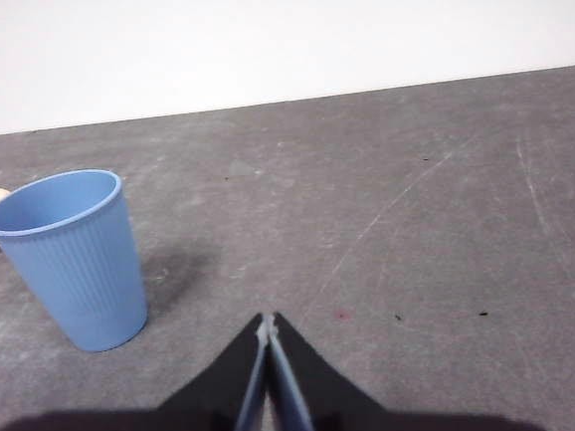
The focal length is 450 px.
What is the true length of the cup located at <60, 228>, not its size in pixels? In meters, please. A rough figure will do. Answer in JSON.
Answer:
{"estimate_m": 0.12}
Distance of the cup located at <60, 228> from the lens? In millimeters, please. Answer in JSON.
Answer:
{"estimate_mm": 251}
